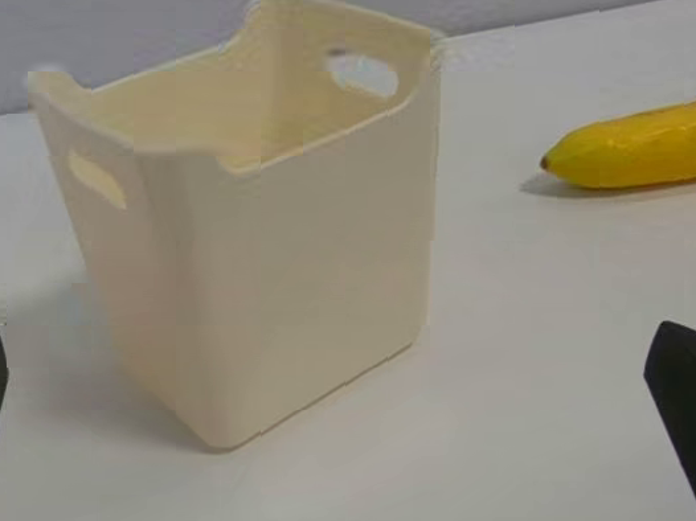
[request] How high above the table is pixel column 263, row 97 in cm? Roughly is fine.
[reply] 8
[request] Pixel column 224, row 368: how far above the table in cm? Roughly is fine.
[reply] 4
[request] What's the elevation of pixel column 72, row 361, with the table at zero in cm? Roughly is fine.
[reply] 0
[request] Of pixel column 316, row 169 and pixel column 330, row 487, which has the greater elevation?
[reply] pixel column 316, row 169
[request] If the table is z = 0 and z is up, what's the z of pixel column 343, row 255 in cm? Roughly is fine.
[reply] 6
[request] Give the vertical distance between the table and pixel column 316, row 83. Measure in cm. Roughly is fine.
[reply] 9
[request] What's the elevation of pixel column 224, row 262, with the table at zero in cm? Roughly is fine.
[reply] 8
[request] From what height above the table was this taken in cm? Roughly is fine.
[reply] 22
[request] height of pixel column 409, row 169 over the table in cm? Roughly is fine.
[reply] 8
